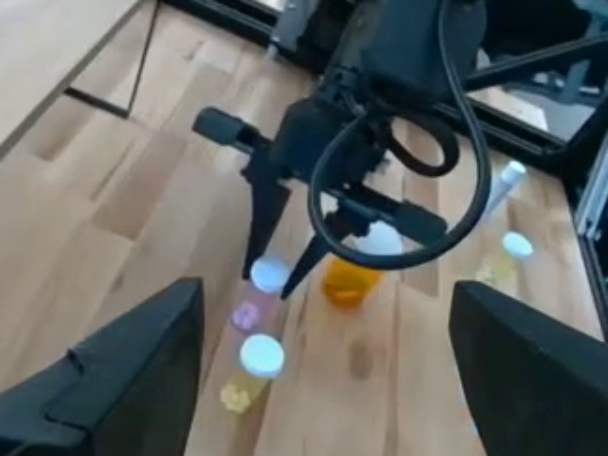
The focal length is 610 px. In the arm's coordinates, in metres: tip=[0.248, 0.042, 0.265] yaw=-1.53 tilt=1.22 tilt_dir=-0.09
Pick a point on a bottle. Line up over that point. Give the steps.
Bottle: at (261, 355)
Going straight down, the gripper lands: below the image
Gap right in the image ≈ 0.054 m
Gap up in the image ≈ 0.146 m
Image right, in the arm's axes = (cos(yaw), sin(yaw)) = (cos(-1.53), sin(-1.53)) = (0.041, -0.999)
Image up, in the arm's axes = (-sin(yaw), cos(yaw)) = (0.999, 0.041)
Move = gap right × image right + gap up × image up = 0.054 × (0.041, -0.999) + 0.146 × (0.999, 0.041) = (0.148, -0.048) m
New position = tip + move = (0.248, 0.042) + (0.148, -0.048) = (0.396, -0.006) m
Length of the move = √(0.148² + (-0.048)²) = 0.156 m
Lined up before the move (within 0.02 m)? 0.156 ≥ 0.02, so no
